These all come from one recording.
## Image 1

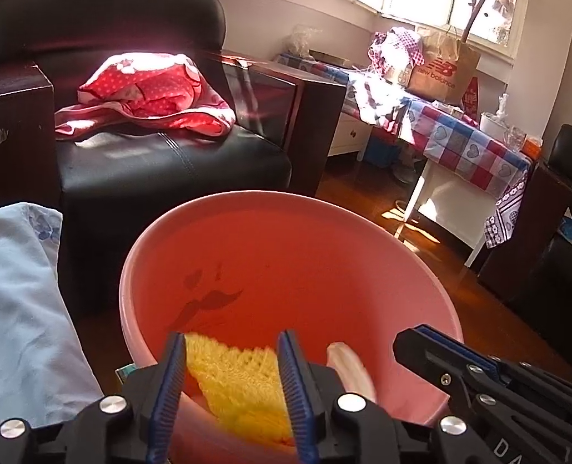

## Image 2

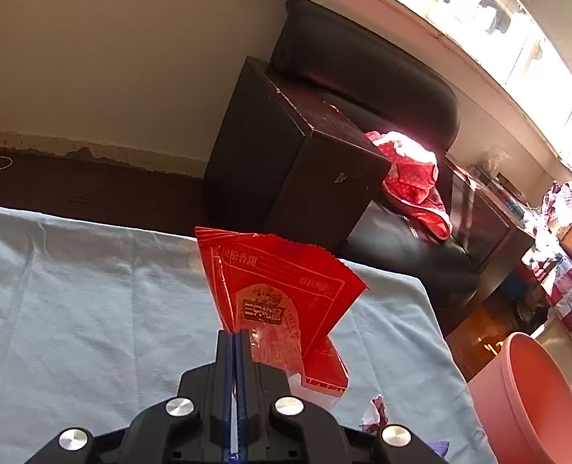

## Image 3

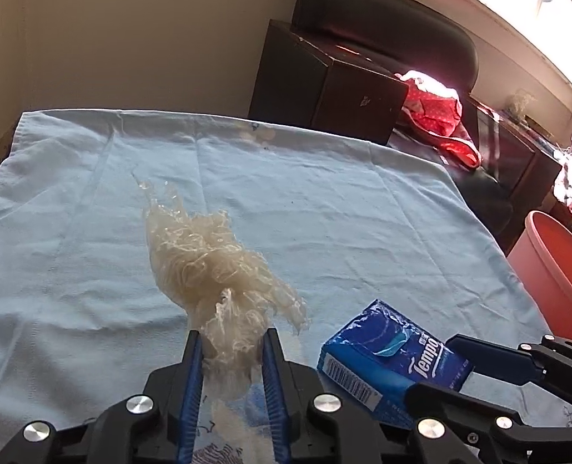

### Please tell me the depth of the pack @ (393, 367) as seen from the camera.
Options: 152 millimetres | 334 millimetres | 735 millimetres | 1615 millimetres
152 millimetres

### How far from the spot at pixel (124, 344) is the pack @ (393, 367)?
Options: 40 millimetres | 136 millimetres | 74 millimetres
136 millimetres

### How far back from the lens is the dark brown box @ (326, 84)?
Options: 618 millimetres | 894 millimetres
618 millimetres

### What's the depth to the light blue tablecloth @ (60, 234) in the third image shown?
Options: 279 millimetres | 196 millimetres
196 millimetres

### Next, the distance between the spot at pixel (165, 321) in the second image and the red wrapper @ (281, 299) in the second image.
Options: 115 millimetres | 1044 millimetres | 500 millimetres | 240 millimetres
115 millimetres

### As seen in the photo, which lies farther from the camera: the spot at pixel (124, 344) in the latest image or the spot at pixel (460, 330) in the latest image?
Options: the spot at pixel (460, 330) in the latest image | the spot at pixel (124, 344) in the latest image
the spot at pixel (460, 330) in the latest image

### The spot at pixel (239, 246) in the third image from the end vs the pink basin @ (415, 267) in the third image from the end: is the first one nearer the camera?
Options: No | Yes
No

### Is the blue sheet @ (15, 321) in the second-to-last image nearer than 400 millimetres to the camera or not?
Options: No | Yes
Yes

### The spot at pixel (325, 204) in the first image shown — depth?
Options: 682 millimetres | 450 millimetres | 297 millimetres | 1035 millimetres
297 millimetres

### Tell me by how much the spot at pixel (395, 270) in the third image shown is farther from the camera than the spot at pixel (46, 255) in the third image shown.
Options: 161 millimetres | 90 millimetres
90 millimetres

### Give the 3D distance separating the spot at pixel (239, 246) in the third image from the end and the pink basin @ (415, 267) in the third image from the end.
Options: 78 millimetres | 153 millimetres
153 millimetres

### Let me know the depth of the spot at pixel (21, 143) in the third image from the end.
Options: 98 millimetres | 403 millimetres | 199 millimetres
403 millimetres

